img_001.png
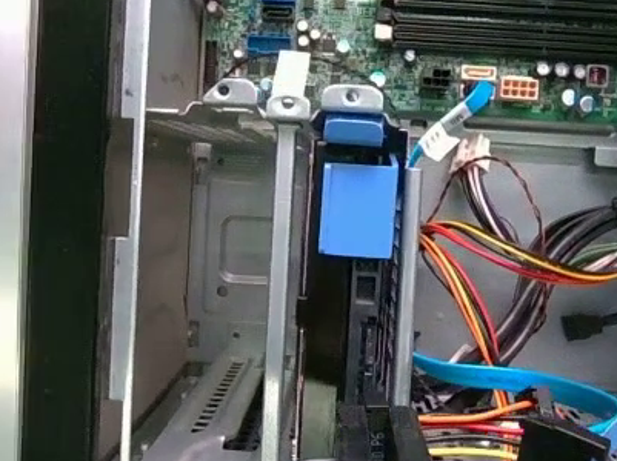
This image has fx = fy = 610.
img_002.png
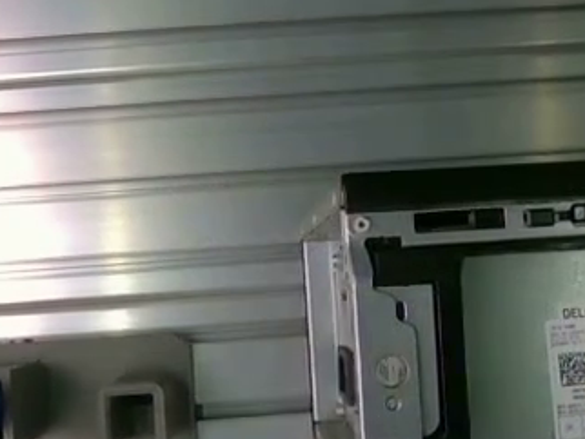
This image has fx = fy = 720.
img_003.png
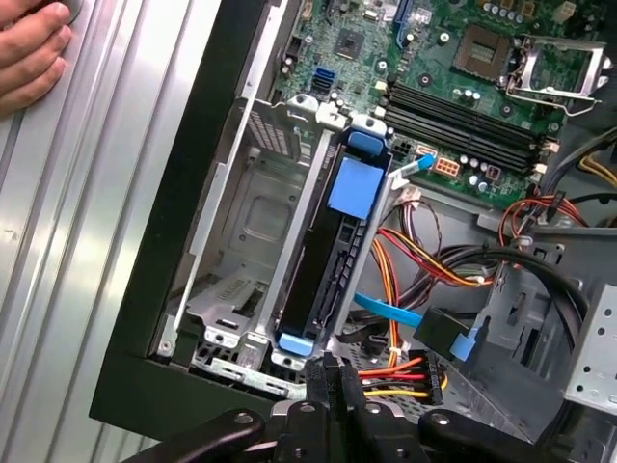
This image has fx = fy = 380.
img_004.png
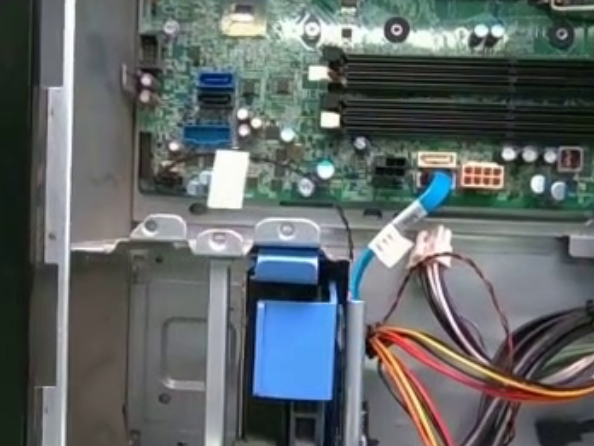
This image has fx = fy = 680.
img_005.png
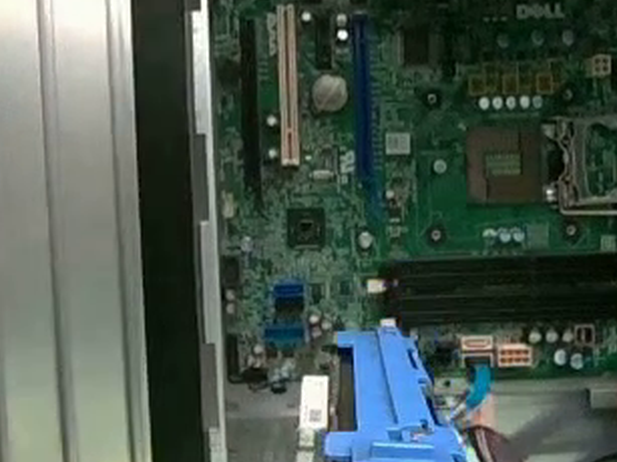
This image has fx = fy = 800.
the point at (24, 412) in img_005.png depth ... 19 in.
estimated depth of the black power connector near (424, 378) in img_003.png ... 7 in.
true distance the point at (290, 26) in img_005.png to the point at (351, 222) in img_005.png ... 4 in.
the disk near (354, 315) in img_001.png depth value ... 7 in.
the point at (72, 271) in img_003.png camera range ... 14 in.
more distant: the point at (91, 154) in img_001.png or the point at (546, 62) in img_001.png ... The point at (546, 62) in img_001.png.
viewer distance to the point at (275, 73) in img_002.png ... 15 in.
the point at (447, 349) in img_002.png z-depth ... 8 in.
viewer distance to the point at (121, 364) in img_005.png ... 18 in.
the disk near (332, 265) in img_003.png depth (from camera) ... 8 in.
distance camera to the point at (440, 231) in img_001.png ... 11 in.
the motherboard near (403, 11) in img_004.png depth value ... 13 in.
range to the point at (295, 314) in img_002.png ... 15 in.
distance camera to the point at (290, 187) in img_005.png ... 17 in.
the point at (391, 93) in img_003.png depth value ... 13 in.
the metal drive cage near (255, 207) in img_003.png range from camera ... 13 in.
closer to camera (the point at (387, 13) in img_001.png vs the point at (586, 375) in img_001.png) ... The point at (387, 13) in img_001.png.
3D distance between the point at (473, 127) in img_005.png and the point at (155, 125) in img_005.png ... 8 in.
